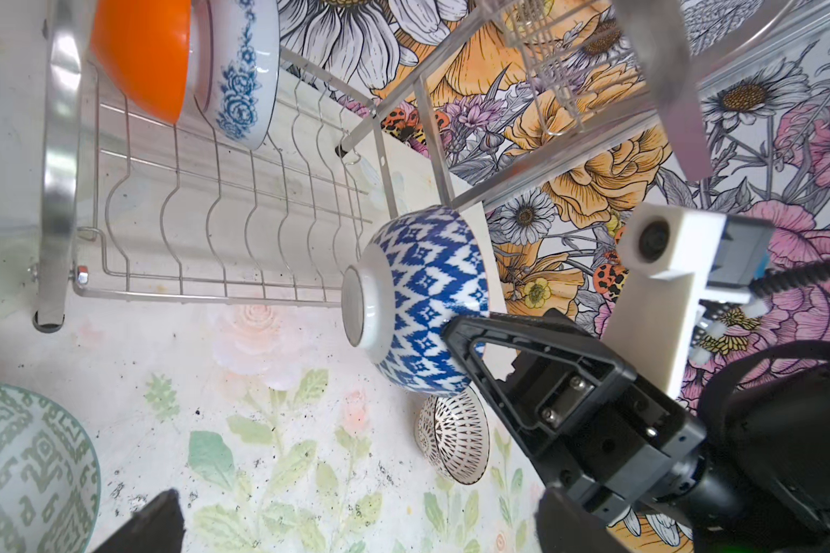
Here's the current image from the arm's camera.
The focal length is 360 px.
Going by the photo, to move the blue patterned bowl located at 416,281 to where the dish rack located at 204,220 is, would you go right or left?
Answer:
left
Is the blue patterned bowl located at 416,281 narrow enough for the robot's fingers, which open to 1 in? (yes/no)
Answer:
No.
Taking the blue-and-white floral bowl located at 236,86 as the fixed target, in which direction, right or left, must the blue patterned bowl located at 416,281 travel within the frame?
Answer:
left
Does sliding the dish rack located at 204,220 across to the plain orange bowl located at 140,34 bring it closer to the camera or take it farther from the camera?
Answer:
closer
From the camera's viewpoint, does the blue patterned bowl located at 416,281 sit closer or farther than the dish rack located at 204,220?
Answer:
closer
